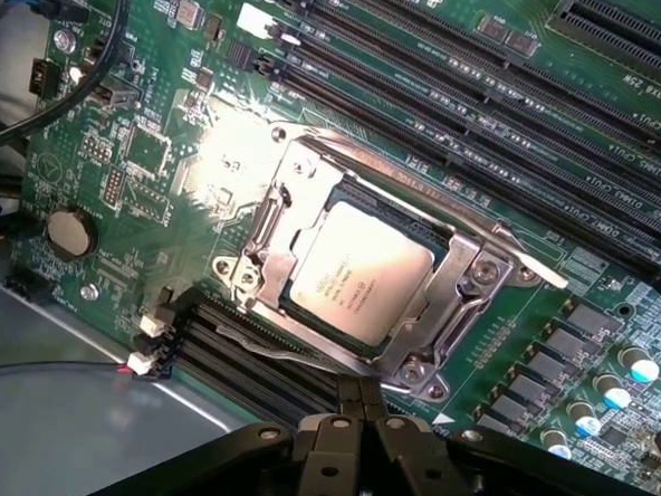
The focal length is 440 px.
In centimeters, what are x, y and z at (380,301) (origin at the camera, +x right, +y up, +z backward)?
(1.7, -1.8, -15.2)

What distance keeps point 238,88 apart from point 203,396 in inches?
5.11

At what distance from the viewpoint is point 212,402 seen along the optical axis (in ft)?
0.631

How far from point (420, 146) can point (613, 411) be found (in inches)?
4.50

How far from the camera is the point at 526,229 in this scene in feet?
0.461

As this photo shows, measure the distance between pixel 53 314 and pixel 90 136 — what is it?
0.085 m

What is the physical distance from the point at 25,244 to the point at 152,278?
67 mm

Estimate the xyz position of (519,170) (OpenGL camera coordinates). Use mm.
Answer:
(58, 24, -134)

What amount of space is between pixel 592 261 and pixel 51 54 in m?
0.206

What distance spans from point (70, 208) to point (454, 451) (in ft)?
0.563

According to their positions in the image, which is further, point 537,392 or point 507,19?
point 537,392

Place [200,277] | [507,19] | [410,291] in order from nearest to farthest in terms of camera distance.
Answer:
[507,19], [410,291], [200,277]

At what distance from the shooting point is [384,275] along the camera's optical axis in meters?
0.149

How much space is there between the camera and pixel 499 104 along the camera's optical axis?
0.426ft

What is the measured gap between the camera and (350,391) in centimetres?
13.6

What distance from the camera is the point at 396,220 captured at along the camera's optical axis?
148 mm

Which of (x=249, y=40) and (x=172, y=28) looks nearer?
(x=249, y=40)

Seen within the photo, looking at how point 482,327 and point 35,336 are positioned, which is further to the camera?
point 35,336

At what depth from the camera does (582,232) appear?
134 mm

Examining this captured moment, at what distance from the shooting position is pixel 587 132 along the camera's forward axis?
12.8cm

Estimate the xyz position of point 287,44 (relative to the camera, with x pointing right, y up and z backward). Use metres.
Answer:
(-0.013, 0.062, -0.134)

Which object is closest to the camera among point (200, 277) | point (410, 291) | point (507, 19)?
point (507, 19)

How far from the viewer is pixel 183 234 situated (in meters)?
0.174
